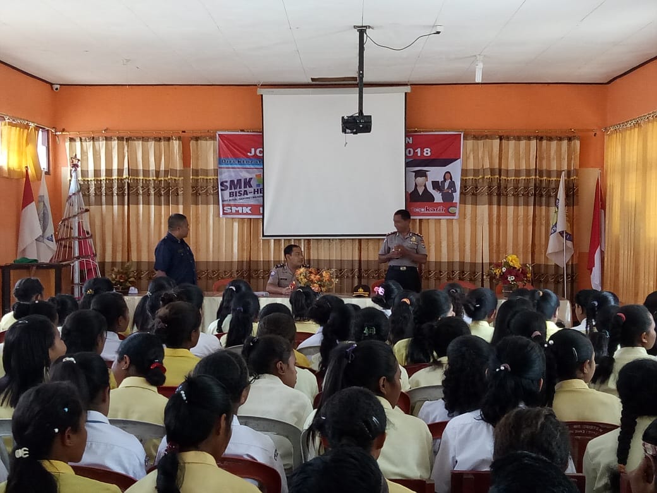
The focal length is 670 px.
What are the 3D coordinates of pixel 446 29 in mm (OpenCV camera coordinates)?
(1147, -2112, 6516)

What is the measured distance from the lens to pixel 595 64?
790 cm

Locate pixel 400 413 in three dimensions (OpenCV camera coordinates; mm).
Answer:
(262, 607, 2443)

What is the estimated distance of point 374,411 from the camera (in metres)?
1.87

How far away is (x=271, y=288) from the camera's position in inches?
295

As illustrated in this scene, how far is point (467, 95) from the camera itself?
9.02 metres

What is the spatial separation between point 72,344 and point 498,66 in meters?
6.30

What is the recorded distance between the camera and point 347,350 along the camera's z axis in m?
2.59

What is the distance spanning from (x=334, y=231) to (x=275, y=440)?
20.8 ft

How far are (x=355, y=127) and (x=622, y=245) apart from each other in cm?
363

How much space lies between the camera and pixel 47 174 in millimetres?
9031

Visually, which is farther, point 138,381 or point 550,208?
point 550,208

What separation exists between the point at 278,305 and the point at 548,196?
5.70 meters

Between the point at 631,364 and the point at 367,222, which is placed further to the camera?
the point at 367,222

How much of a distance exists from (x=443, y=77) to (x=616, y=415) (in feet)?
21.5

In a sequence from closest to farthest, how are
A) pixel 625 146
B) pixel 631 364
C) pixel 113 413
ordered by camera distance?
1. pixel 631 364
2. pixel 113 413
3. pixel 625 146

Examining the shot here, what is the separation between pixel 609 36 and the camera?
6699 mm

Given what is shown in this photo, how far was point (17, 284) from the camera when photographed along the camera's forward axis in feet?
16.8

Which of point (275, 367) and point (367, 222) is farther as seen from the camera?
point (367, 222)

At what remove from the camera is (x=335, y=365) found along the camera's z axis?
2.61 meters

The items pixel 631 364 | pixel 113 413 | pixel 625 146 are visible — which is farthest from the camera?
pixel 625 146

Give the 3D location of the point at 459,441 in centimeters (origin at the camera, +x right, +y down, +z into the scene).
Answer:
(47, 70, 240)

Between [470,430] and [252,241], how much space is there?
6921 mm
